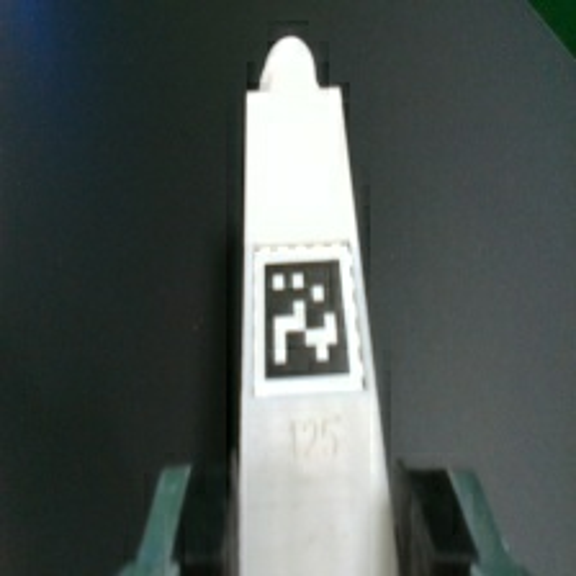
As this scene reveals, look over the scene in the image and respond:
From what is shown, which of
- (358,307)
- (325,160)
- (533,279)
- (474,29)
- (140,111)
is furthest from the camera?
(474,29)

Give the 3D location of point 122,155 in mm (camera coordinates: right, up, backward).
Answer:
(-69, 29, -166)

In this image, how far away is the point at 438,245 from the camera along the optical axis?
0.495 feet

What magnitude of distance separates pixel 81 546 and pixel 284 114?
0.090m

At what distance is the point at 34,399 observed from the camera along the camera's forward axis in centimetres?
12.5

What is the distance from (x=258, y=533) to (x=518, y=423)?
0.290ft

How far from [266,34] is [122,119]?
72mm

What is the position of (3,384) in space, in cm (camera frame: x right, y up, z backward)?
(-9.0, -1.8, -12.6)

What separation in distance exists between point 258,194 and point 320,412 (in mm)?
43

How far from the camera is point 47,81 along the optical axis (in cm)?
18.4

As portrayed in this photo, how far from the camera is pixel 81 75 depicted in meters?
0.186

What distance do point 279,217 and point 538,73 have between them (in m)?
0.153

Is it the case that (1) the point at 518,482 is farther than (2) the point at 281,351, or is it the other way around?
(1) the point at 518,482

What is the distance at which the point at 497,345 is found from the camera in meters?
0.135

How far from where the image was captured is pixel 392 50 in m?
0.198

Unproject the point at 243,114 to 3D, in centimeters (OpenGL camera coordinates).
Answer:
(-2.1, 4.2, -17.8)

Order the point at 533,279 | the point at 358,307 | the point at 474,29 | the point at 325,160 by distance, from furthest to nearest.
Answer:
1. the point at 474,29
2. the point at 533,279
3. the point at 325,160
4. the point at 358,307

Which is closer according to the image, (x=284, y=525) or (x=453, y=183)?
(x=284, y=525)

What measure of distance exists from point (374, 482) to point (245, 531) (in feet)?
0.086

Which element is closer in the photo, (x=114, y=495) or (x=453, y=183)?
(x=114, y=495)

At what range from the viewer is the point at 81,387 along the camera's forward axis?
0.415ft

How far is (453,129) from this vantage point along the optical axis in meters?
0.176

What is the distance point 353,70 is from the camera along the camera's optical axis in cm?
19.1
